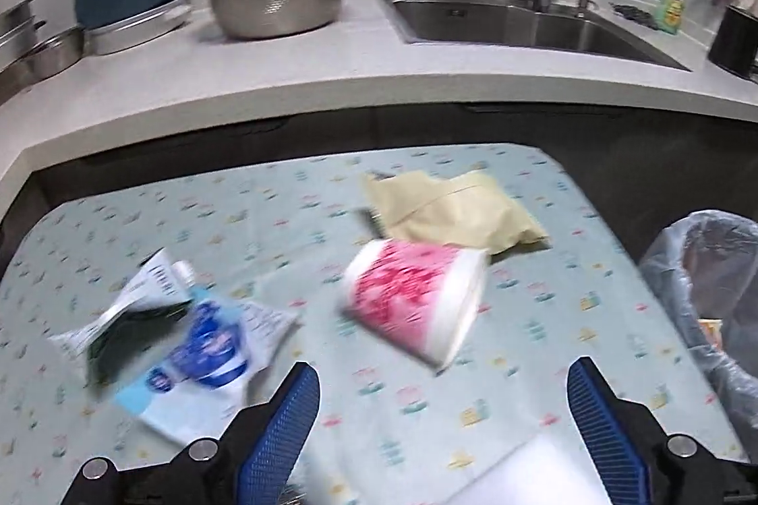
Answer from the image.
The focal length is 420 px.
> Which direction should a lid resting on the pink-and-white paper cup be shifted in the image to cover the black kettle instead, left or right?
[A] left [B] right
[B]
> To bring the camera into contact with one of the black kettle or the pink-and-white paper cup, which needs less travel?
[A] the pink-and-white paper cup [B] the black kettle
[A]
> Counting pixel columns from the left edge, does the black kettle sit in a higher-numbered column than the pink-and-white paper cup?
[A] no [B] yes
[B]
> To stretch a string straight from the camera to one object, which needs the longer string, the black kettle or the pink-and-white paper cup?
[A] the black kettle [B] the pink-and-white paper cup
[A]
